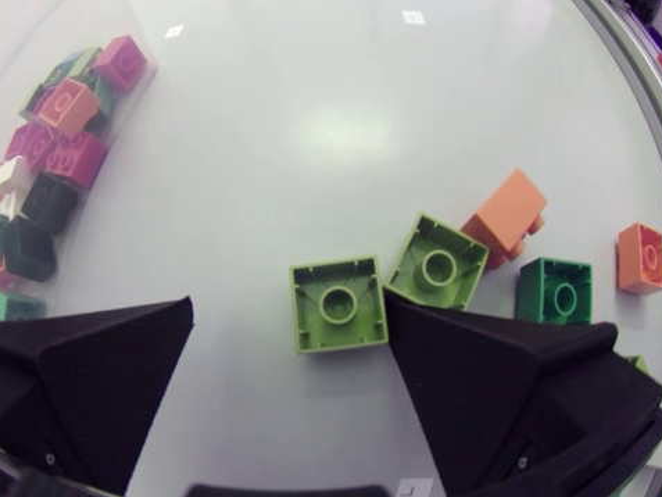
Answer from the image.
* **the light green brick seen at (339, 304) observed depth:** 11.2 centimetres
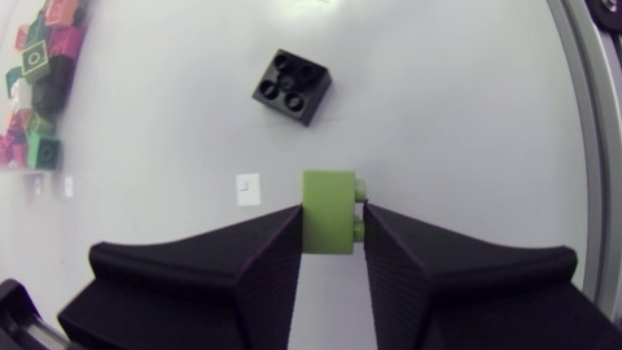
* **pixel (467, 34) observed depth:** 14.7 centimetres
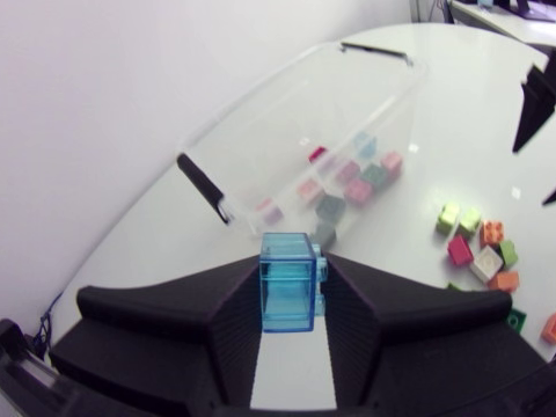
* **pixel (178, 224) observed depth:** 51.6 centimetres
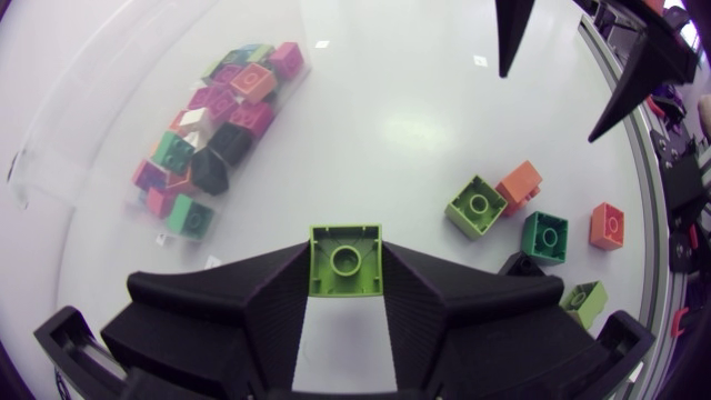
* **the lime green brick seen at (346, 261) observed depth:** 10.6 centimetres
